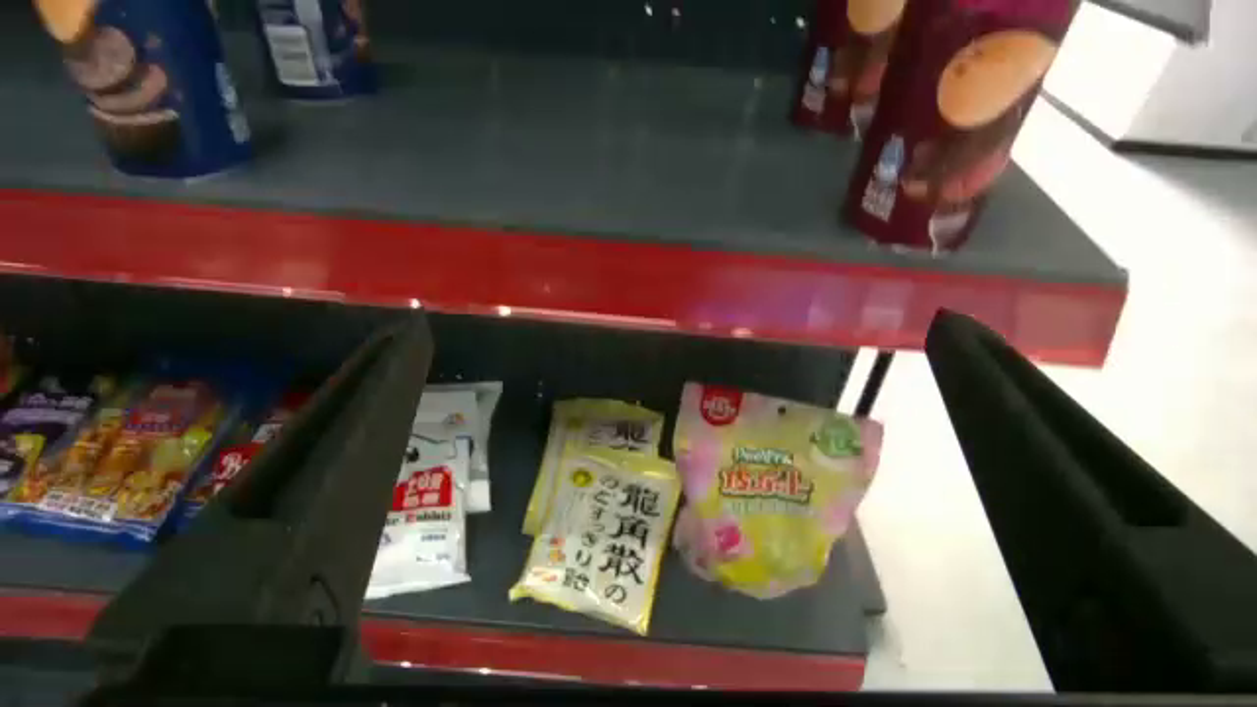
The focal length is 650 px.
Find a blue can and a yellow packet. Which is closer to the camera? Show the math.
Blue can: pixel (142, 48), depth ≈ 27.2 cm
Yellow packet: pixel (600, 546), depth ≈ 64.1 cm
Depths: 27.2 < 64.1
Closer to the camera: blue can
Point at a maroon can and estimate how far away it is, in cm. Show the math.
Pixel: (975, 48)
Endpoints: (886, 80), (1013, 137)
Apparent span = √((1013 − 886)² + (137 − 80)²) = 139 px
Real span ≈ 5.9 cm
Depth = focal length × real span ÷ apparent span = 650 × 5.9 ÷ 139 = 27.6 cm
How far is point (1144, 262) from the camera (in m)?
2.056
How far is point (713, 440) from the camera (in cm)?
57.7
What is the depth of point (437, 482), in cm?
65.7
